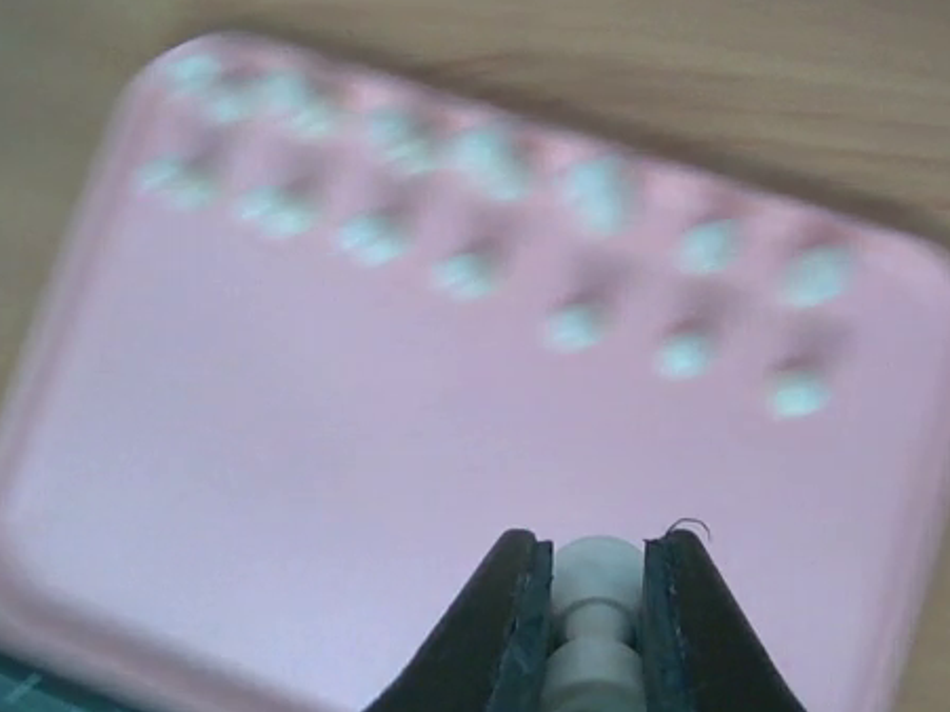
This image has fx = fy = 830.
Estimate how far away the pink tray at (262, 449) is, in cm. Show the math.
True span ≈ 32.2 cm
Opposite edges: (37, 325), (921, 597)
Span in pixels = √((921 - 37)² + (597 - 325)²) = 925 px
Depth = focal length · true span / span in pixels = 830 · 32.2 / 925 = 28.9 cm
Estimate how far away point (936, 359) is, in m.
0.269
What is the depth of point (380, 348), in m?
0.286
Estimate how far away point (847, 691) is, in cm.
25.9
